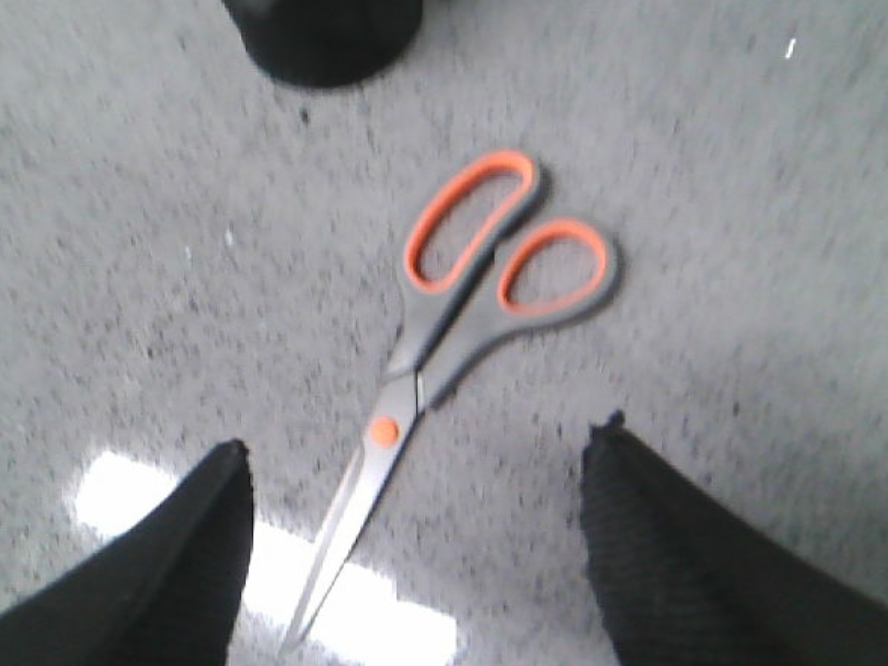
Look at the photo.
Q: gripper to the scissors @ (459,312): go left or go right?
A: right
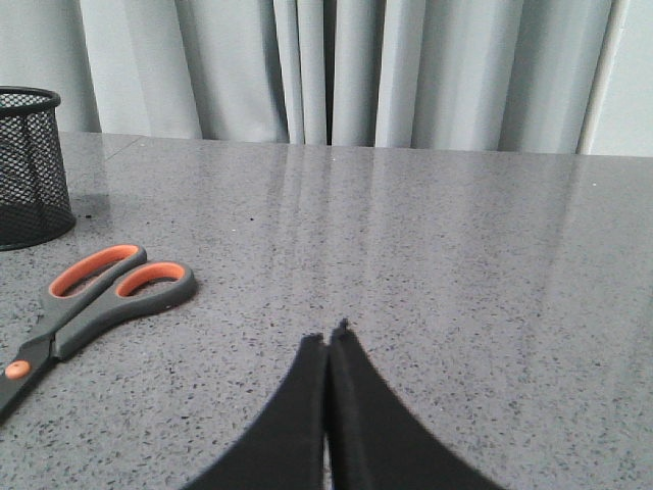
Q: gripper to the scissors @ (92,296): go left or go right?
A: left
